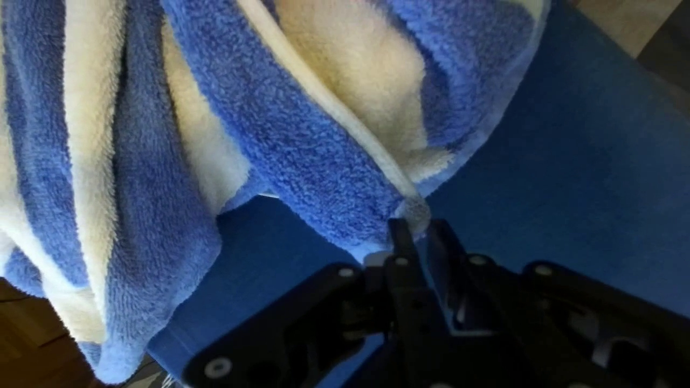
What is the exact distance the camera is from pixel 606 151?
0.205 m

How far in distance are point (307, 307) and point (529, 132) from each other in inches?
6.49

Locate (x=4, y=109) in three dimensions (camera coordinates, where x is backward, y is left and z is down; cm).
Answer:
(-17.3, 15.0, -3.8)

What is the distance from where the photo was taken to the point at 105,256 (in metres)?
0.163

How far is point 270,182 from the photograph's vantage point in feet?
0.562

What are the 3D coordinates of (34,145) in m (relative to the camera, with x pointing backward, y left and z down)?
(-0.170, 0.135, -0.022)

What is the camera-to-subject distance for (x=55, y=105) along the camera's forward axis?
0.168 metres

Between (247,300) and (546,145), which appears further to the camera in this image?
(247,300)

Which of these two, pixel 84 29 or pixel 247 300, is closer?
pixel 84 29

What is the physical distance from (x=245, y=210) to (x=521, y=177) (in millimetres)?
166

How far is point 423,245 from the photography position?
0.230m

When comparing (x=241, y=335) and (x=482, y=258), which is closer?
(x=241, y=335)

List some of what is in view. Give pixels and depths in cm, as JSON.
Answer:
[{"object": "towel", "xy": [323, 145], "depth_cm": 15.7}]

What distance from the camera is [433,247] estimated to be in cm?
15.8

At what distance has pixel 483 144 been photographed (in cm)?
21.6

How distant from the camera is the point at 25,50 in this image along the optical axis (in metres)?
0.168

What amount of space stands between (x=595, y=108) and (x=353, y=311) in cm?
17.1

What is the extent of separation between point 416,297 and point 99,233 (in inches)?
5.25
